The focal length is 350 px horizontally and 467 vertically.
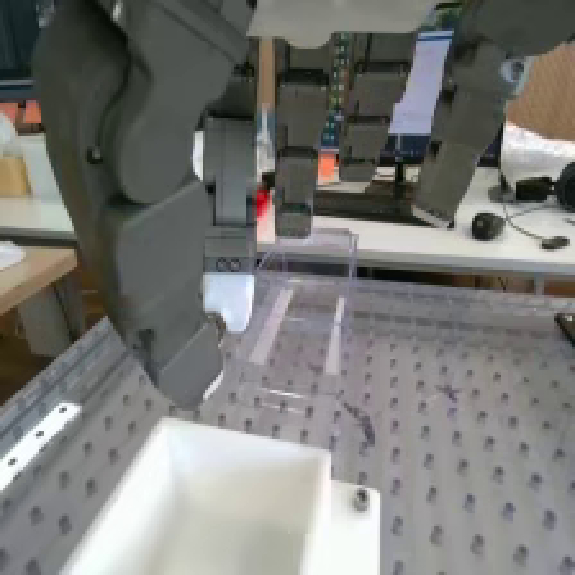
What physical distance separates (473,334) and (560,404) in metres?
0.100

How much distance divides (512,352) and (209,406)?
12.42 inches

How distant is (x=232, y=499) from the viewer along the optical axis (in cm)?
22.5

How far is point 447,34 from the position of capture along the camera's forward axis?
38.09 inches

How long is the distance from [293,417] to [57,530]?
0.181 m

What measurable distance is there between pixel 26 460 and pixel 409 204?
0.916 metres

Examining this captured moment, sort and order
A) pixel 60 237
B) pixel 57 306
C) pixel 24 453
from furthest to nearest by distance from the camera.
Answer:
pixel 57 306 → pixel 60 237 → pixel 24 453

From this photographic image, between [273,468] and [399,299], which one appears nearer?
[273,468]

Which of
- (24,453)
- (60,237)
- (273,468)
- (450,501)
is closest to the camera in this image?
(273,468)

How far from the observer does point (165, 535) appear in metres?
0.219

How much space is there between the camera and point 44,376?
14.13 inches

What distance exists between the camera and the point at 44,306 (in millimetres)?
1832

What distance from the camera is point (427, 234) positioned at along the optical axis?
843 mm

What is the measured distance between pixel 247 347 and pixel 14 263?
57.0 cm

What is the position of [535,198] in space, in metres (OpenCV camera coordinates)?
(0.690, -0.186, 0.986)

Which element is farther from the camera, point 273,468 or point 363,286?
point 363,286

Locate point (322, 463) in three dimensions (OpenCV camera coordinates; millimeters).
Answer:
(18, 76, 199)

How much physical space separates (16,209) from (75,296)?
3.074 feet

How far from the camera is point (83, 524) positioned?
240 millimetres

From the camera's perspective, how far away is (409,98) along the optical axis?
40.48 inches

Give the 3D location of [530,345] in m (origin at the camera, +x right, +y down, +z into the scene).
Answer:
(0.261, 0.049, 0.382)

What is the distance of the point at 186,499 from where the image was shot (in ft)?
0.769

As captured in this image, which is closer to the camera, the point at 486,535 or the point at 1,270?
the point at 486,535
